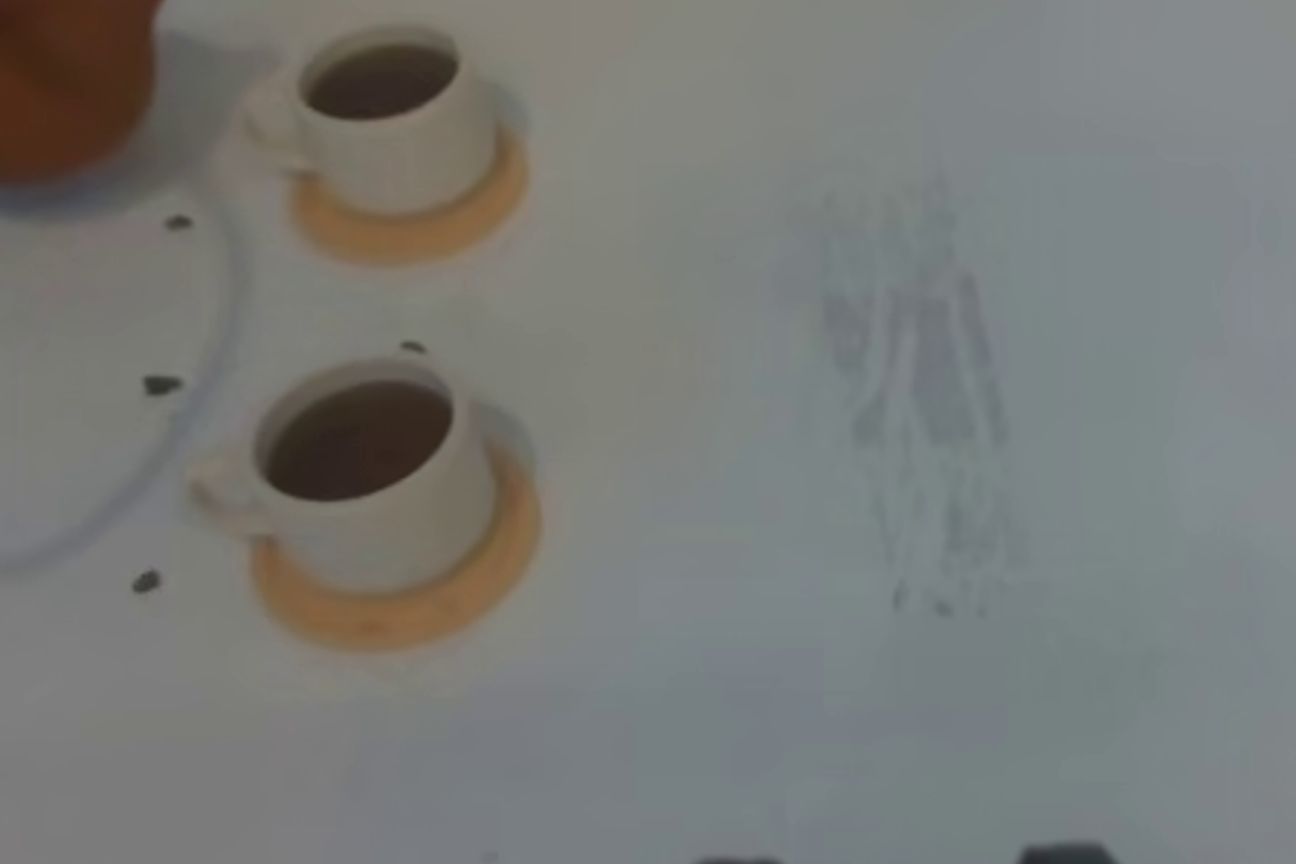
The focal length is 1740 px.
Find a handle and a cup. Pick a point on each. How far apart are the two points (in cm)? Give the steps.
Handle: pixel (221, 491), depth: about 42.5 cm
Cup: pixel (363, 471), depth: about 42.3 cm
Gap across the image: about 3.5 cm
Depth gap = 42.5 - 42.3 = 0.2 cm
Distance = sqrt(gap across the image^2 + depth gap^2) = sqrt(3.5^2 + 0.2^2) = 3.5 cm
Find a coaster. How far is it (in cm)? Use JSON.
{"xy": [323, 616], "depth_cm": 42.4}
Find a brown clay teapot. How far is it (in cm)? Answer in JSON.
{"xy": [21, 15], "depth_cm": 47.9}
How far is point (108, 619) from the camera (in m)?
0.43
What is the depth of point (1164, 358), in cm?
46.3
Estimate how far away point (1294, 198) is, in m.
0.50
